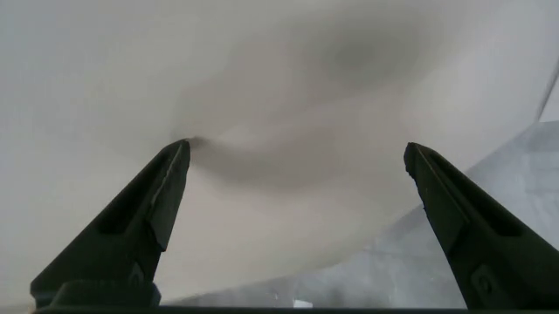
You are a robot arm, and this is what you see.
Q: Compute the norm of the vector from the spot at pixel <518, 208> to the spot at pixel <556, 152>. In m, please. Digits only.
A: 0.114
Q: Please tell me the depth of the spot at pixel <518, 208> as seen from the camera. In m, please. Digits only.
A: 0.502
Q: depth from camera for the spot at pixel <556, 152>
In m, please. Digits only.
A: 0.487
